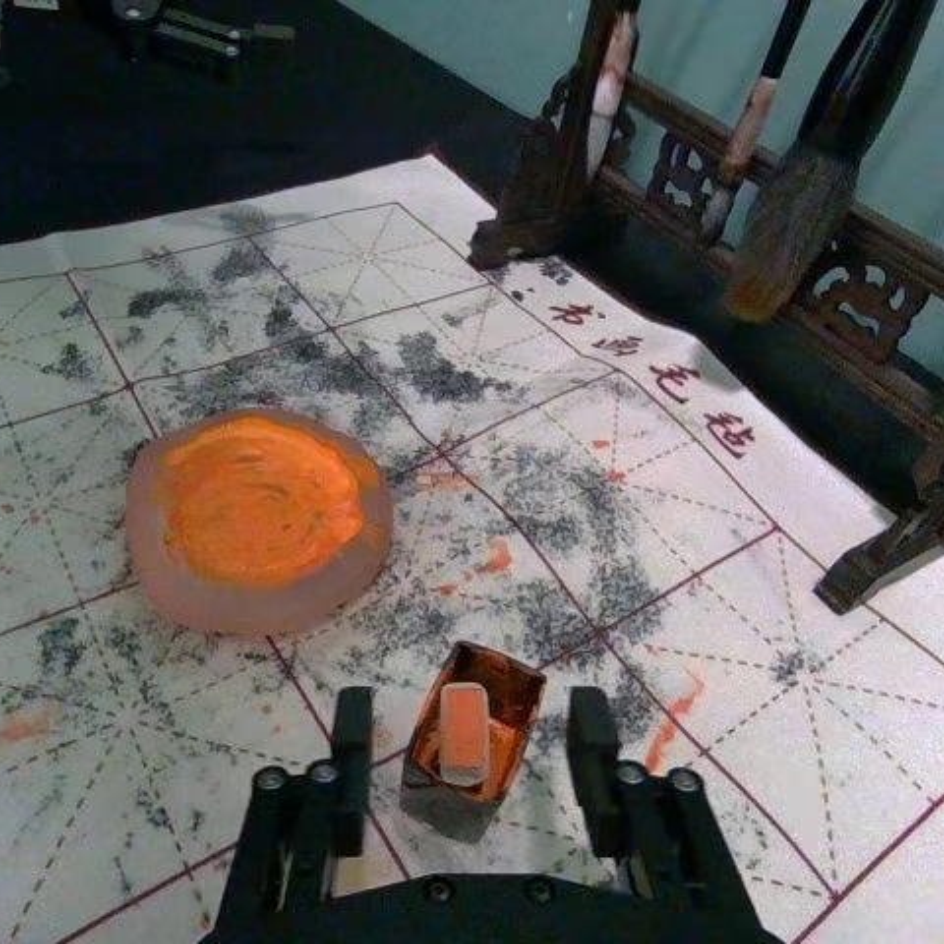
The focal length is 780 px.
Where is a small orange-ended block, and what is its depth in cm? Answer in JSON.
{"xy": [465, 732], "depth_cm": 16.9}
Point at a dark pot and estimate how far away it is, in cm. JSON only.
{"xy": [453, 811], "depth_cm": 22.3}
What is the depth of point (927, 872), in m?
0.22
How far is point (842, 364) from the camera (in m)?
0.30
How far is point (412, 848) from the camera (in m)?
0.21
